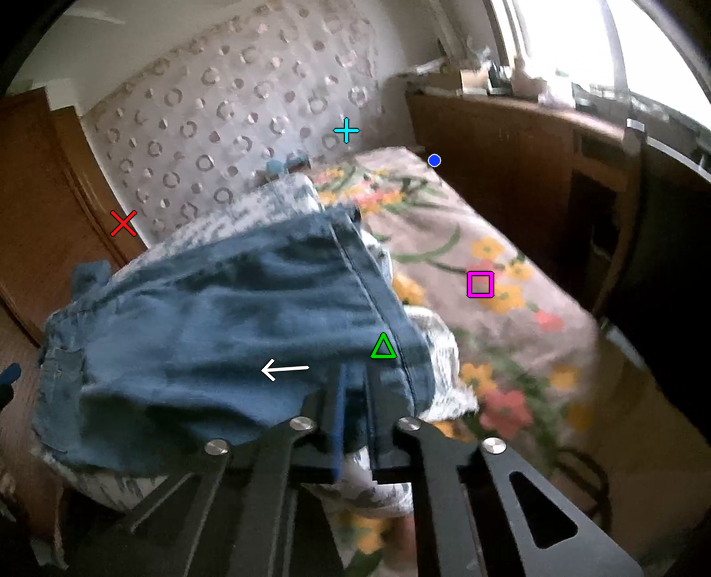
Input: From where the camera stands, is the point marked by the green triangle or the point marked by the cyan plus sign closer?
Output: The point marked by the green triangle is nearer the lens.
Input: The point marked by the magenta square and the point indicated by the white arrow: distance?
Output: About 17.5 inches, straight-line.
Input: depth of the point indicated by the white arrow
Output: The depth is 4.9 inches.
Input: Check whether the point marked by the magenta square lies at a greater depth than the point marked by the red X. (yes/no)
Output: no
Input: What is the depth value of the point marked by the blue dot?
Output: That's 69.9 inches.
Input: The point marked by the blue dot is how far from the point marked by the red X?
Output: They're about 101.7 inches apart.
